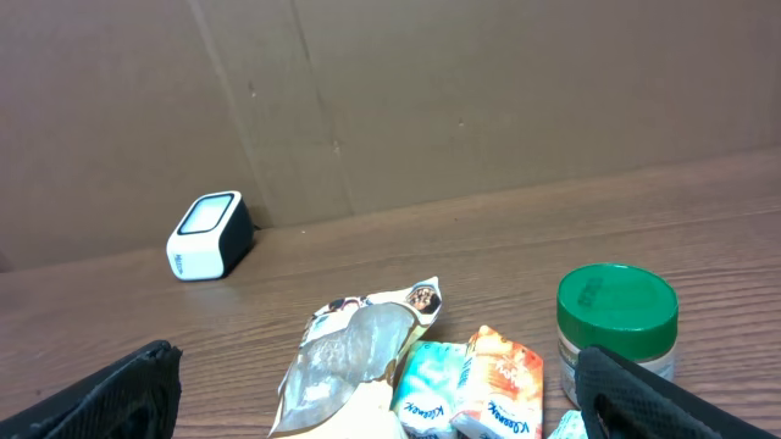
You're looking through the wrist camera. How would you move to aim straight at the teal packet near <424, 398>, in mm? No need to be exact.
25 millimeters right, 158 millimeters down

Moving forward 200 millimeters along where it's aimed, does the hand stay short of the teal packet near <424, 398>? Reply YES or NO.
NO

